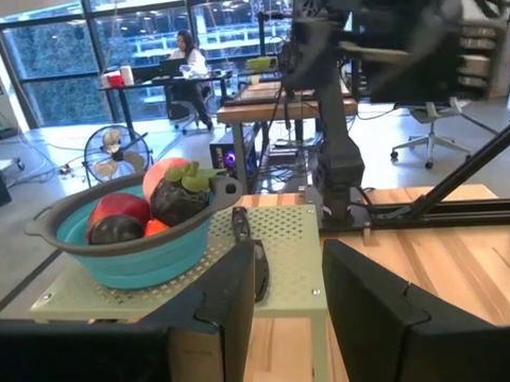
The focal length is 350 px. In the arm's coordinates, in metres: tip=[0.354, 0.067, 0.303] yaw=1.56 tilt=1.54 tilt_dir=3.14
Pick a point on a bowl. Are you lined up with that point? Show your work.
Bowl: pixel (133, 255)
Going straight down, the gripper lands: below the picture
Gap right in the picture ~ -0.147 m
Gap up in the picture ~ 0.185 m
Picture right, in the arm's axes = (cos(yaw), sin(yaw)) = (cos(1.56), sin(1.56)) = (0.011, 1.000)
Picture up, in the arm's axes = (-sin(yaw), cos(yaw)) = (-1.000, 0.011)
Move = gap right * picture right + gap up * picture up = -0.147 * (0.011, 1.000) + 0.185 * (-1.000, 0.011) = (-0.187, -0.145) m
New position = tip + move = (0.354, 0.067) + (-0.187, -0.145) = (0.167, -0.078) m
Length of the move = sqrt((-0.187)**2 + (-0.145)**2) = 0.237 m
Lined up (within 0.02 m)? 0.237 >= 0.02, so no
